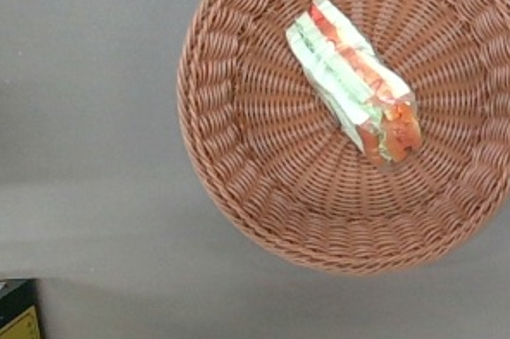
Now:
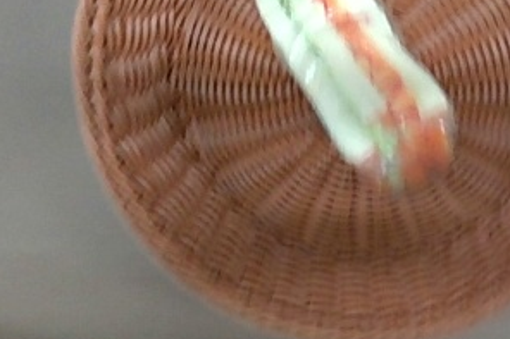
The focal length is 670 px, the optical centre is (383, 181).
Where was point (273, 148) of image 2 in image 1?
[302, 145]
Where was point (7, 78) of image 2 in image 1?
[123, 109]
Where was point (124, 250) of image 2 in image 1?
[199, 227]
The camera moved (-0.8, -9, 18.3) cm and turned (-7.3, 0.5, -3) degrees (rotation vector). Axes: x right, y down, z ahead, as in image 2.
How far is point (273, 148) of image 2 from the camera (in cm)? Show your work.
Same point in image 1: (302, 145)
Lens distortion: small
Corrected for the turn = (302, 145) rotated by (7.3, -0.5, 3) degrees = (299, 54)
Shift in y = 54 - 148 = -94 px
Pixels from centre = 54 - 181 = -127 px
Depth = (focal length * move down - pixels from centre * move ahead) / shift = (670 * (-9) - (-127) * 18.3) / (-94) = (-6030 - (-2324.1)) / (-94) = -3705.9 / (-94) = 39.4 cm
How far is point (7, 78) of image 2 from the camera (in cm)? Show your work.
Same point in image 1: (123, 109)
Lens distortion: small
Corrected for the turn = (123, 109) rotated by (7.3, -0.5, 3) degrees = (117, 6)
Shift in x = 117 - 7 = 110 px
Pixels from centre = 117 - 383 = -266 px
Depth = (focal length * move right - pixels from centre * move ahead) / shift = (670 * (-0.8) - (-266) * 18.3) / 110 = (-536 - (-4867.8)) / 110 = 4331.8 / 110 = 39.4 cm
